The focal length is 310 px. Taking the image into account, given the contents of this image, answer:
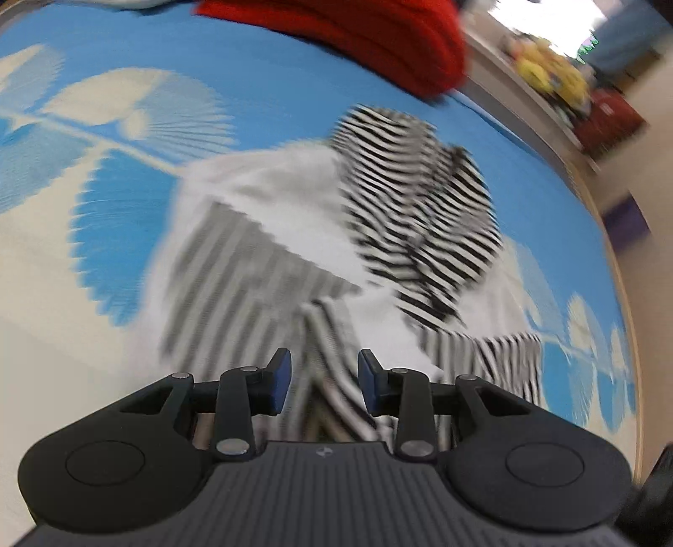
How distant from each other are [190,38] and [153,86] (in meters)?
0.17

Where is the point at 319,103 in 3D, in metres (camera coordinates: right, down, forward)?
(-0.017, -0.258, 0.411)

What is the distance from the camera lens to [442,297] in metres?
0.34

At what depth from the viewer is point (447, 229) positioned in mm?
380

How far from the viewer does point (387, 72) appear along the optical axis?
535mm

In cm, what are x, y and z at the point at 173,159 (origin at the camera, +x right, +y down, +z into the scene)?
(-16.0, -12.0, 27.2)

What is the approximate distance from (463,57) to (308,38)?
0.32 m

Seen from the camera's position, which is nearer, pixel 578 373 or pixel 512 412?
pixel 512 412

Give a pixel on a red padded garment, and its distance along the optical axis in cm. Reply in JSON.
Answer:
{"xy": [358, 38], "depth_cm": 47.2}

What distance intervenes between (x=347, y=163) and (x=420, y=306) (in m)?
0.18

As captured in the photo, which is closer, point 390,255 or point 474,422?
point 474,422

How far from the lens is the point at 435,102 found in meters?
0.60

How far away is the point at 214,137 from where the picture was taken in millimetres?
305

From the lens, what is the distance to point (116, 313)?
0.20 metres

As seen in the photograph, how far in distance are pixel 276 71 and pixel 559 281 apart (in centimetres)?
66.1

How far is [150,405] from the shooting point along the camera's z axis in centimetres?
7.3

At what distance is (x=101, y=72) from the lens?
270 mm
